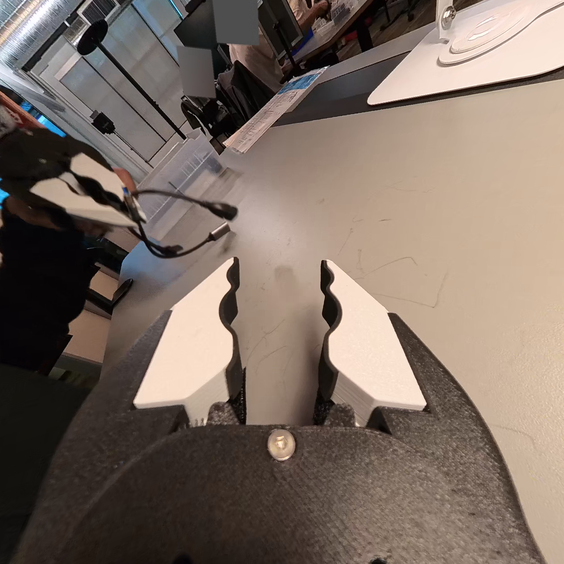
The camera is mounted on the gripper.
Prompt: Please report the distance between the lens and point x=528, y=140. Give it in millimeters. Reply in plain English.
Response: Roughly 168 millimeters.

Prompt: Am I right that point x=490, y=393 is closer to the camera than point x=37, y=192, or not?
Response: yes

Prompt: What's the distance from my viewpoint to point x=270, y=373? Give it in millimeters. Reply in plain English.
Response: Estimated at 189 millimeters.

